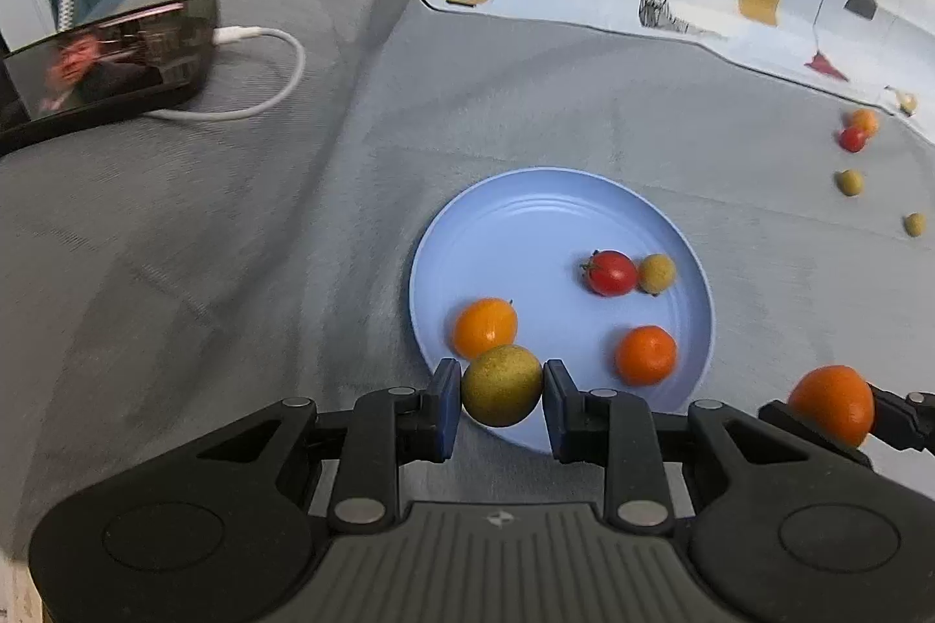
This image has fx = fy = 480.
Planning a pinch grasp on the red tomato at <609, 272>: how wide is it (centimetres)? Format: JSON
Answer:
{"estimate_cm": 3.4}
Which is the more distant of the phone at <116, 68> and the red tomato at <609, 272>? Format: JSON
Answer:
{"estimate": "red tomato"}
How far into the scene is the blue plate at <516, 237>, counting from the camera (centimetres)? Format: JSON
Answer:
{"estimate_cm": 31.8}
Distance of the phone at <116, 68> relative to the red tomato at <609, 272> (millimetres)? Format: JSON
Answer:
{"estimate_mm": 295}
